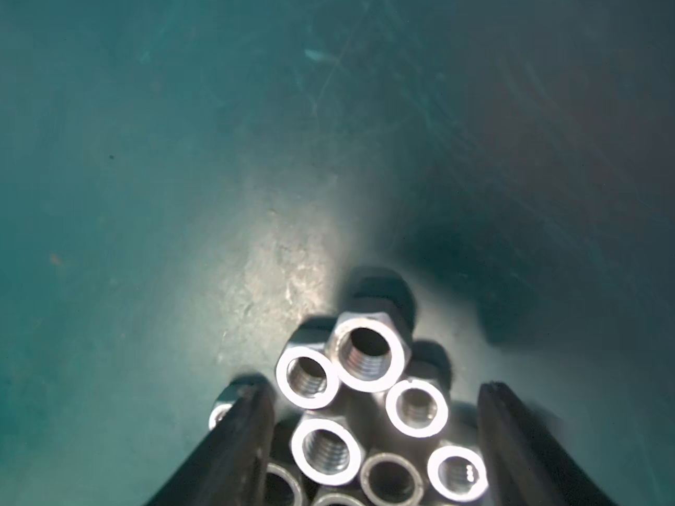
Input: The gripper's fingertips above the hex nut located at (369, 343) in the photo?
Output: No.
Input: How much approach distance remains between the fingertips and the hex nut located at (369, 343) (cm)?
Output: 2.3 centimeters.
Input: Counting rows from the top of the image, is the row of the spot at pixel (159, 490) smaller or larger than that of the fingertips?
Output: Larger.
